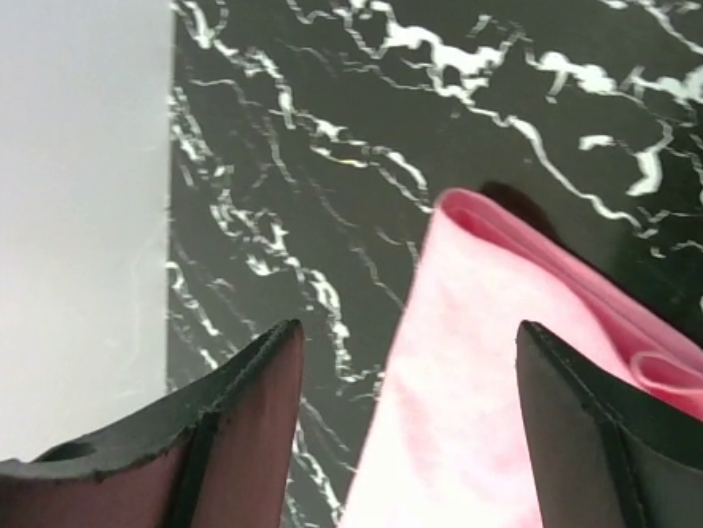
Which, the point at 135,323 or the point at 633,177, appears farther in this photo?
the point at 135,323

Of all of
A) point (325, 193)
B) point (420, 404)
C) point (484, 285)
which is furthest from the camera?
point (325, 193)

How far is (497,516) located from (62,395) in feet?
1.39

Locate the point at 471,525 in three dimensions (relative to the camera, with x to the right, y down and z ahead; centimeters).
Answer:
(5.7, 12.4, 29.2)

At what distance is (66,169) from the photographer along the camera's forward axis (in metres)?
0.45

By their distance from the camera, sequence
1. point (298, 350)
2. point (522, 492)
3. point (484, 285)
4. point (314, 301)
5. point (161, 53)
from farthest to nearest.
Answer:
point (161, 53) > point (314, 301) > point (522, 492) > point (484, 285) > point (298, 350)

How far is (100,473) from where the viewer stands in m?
0.07

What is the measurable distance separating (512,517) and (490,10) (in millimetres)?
209

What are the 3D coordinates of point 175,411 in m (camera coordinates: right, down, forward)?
(-0.026, 0.022, 0.096)

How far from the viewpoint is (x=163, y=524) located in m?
0.07

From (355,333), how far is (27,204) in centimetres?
25.7

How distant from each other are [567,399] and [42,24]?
395 mm

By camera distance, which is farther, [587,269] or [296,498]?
[296,498]

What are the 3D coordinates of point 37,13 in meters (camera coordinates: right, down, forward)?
(-0.183, -0.147, 0.380)

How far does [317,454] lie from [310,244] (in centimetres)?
14.4

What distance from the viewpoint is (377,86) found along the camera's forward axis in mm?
276

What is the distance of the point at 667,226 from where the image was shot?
0.598 ft

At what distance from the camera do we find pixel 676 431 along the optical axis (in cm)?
7.9

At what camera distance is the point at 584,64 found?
0.19 m

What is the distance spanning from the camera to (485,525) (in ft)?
0.93

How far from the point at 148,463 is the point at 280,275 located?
12.59 inches

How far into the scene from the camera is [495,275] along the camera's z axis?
8.85 inches

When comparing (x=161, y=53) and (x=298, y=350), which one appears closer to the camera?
(x=298, y=350)
